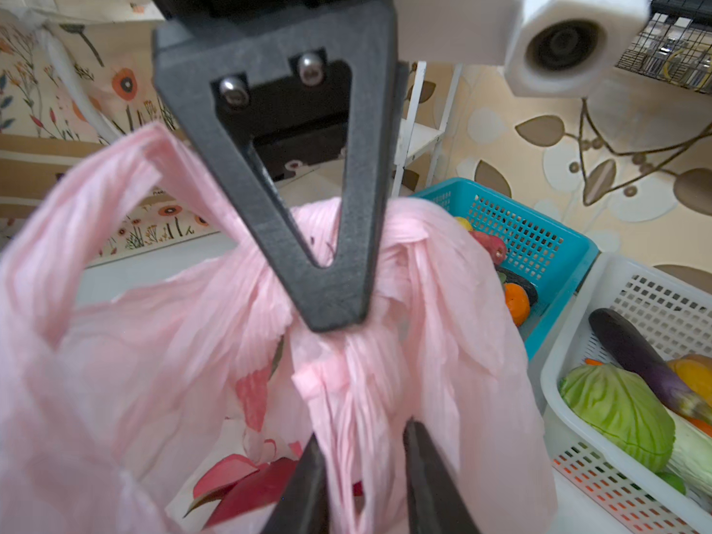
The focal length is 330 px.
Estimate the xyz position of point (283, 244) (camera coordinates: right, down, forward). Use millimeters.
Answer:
(-18, -5, 83)

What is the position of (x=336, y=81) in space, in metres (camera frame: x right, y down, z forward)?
(-0.005, -0.047, 0.088)

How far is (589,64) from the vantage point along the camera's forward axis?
0.329 feet

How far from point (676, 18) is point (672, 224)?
282 millimetres

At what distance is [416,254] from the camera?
9.0cm

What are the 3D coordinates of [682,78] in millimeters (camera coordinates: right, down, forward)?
(327, -177, 306)

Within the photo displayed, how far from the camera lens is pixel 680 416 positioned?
333 mm

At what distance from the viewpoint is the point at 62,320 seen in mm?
76

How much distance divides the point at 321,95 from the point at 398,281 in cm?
5.3

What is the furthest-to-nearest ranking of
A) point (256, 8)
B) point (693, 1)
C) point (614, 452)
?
point (693, 1) → point (614, 452) → point (256, 8)

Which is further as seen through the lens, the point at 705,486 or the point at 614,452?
the point at 705,486

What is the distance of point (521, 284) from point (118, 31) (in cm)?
56.7

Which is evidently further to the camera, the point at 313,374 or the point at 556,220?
the point at 556,220

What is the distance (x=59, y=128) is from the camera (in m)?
0.359

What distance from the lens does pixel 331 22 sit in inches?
3.18

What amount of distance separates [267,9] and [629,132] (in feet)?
1.948

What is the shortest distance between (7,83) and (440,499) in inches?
19.40

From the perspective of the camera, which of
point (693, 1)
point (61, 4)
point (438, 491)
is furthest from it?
point (61, 4)

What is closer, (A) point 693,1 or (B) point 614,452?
(B) point 614,452

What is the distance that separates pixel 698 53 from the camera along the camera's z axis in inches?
11.55

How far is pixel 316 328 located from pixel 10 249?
69 mm

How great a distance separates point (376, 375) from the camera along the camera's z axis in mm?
84

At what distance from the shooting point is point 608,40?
9.1 cm
